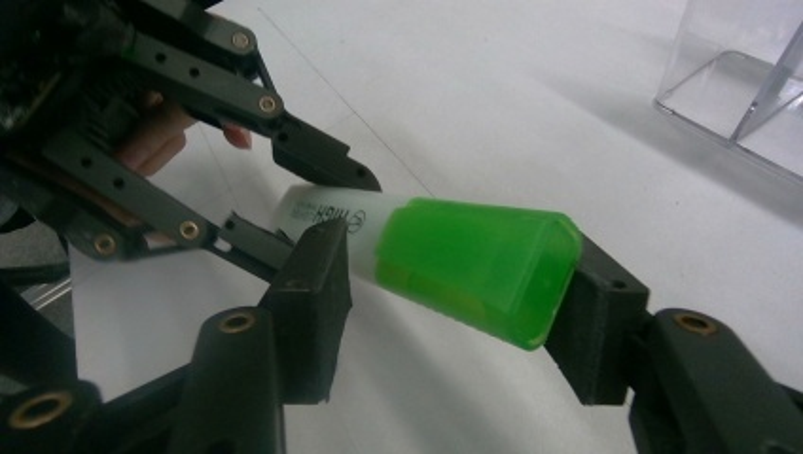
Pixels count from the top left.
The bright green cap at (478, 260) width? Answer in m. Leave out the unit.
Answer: 0.024
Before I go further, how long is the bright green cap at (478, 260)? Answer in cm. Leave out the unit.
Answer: 4.1
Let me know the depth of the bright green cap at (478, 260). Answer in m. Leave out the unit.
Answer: 0.080
